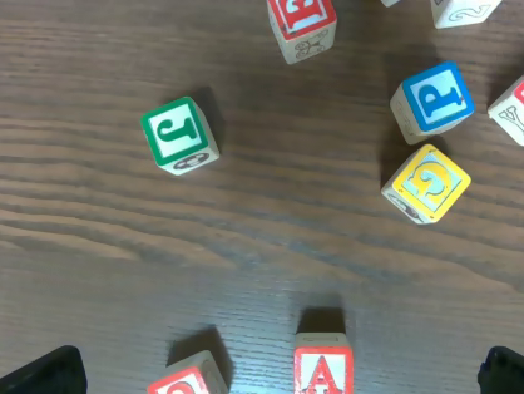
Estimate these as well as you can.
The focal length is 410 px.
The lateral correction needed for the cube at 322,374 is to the right.
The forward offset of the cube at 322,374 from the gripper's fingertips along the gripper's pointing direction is 0.082 metres.
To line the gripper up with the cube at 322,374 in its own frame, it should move 0.023 metres right and 0.087 metres down.
